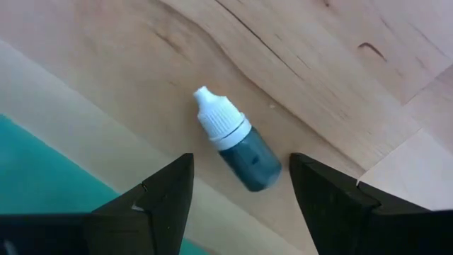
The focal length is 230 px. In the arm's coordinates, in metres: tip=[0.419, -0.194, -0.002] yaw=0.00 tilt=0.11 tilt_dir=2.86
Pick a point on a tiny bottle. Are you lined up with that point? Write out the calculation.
Tiny bottle: at (236, 144)
Going straight down, the gripper lands at: (247, 165)
Offset right in the picture ≈ -0.005 m
Offset up in the picture ≈ 0.014 m
Picture right, in the arm's axes = (cos(yaw), sin(yaw)) = (cos(0.00), sin(0.00)) = (1.000, 0.000)
Picture up, in the arm's axes = (-sin(yaw), cos(yaw)) = (0.000, 1.000)
Move = offset right × picture right + offset up × picture up = -0.005 × (1.000, 0.000) + 0.014 × (0.000, 1.000) = (-0.005, 0.014) m
New position = tip + move = (0.419, -0.194) + (-0.005, 0.014) = (0.414, -0.180) m
Length of the move = √((-0.005)² + 0.014²) = 0.015 m
Lined up (within 0.02 m)? 0.015 < 0.02, so yes
